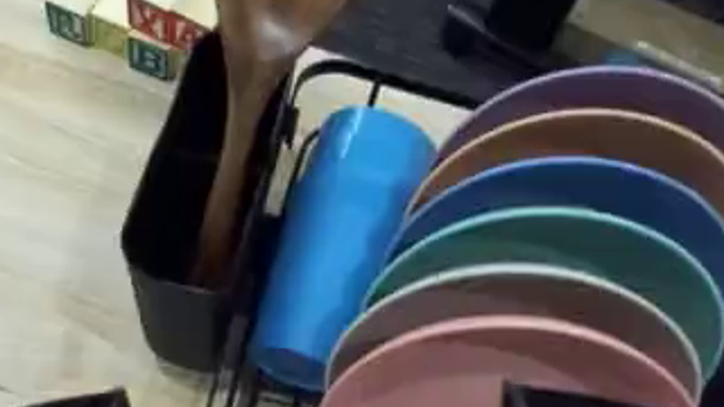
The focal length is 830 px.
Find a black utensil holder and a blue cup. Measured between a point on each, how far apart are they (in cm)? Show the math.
Black utensil holder: at (186, 313), depth ≈ 37.6 cm
Blue cup: at (372, 157), depth ≈ 45.0 cm
Gap across the image ≈ 12.5 cm
Depth gap = 45.0 − 37.6 = 7.4 cm
Straight-line distance = √(gap across the image² + depth gap²) = √(12.5² + 7.4²) = 14.5 cm
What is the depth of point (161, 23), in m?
0.529
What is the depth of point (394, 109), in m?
0.592
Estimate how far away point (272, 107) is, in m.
0.416
